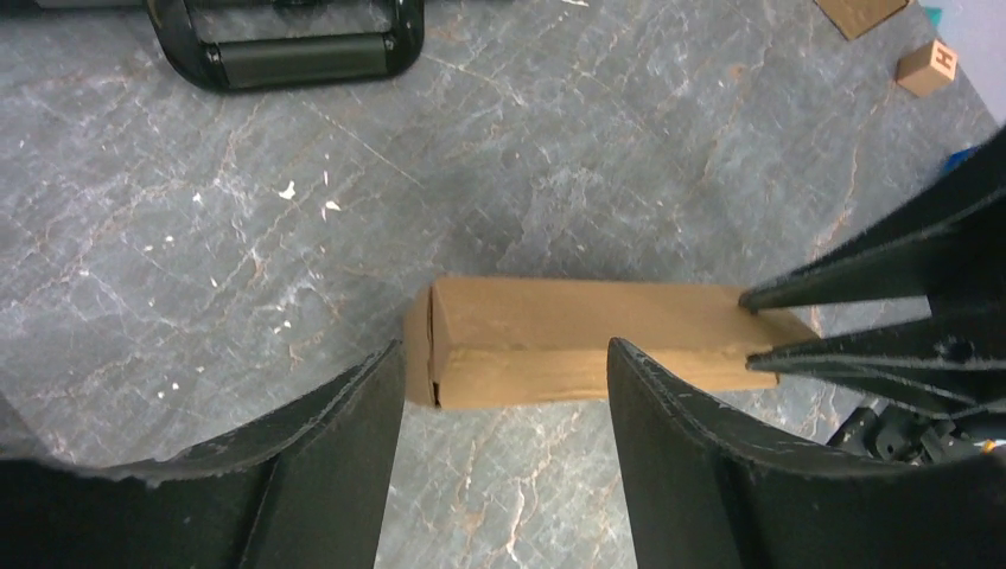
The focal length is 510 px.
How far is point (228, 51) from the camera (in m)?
0.27
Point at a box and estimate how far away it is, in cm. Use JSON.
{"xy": [927, 68], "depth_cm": 44.9}
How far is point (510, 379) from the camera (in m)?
0.20
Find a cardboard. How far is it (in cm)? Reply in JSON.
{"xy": [508, 337], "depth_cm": 19.0}
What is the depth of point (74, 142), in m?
0.26
